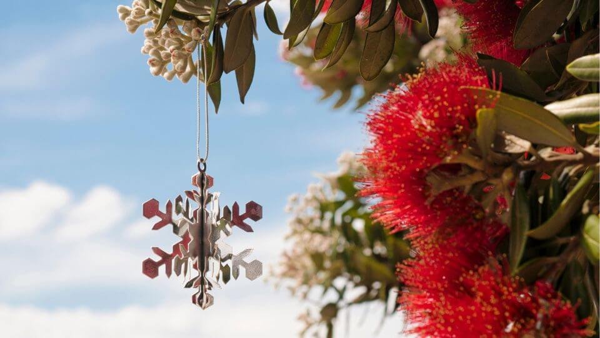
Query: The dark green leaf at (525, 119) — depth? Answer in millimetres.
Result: 553
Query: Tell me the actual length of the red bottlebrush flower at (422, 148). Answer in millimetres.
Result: 87
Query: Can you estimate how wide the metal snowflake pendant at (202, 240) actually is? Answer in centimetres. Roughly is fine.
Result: 7
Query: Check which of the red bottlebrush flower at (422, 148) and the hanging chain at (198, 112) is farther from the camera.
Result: hanging chain
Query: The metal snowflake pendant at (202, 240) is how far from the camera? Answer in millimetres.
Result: 655
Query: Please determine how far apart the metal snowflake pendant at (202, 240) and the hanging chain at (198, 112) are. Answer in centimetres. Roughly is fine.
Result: 8
